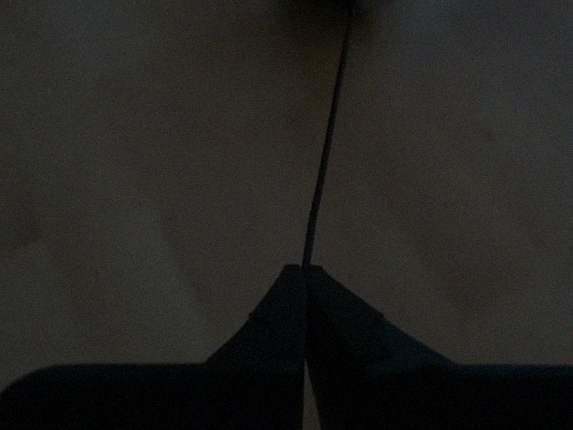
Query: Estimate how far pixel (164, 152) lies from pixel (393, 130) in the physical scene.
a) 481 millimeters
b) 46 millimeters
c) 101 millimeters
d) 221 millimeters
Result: c
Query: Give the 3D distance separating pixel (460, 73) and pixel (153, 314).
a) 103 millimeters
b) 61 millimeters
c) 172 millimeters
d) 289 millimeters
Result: c
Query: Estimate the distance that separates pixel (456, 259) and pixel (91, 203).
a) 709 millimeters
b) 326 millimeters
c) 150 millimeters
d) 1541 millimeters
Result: c
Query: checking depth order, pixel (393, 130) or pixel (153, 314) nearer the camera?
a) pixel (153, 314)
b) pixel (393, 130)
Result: a
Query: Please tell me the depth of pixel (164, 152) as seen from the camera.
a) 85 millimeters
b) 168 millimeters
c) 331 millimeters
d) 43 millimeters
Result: b
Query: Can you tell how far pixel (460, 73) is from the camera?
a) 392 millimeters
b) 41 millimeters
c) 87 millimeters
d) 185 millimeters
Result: d
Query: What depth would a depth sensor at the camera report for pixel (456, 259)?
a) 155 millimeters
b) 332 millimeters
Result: a
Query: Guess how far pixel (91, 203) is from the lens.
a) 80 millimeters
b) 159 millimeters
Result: b
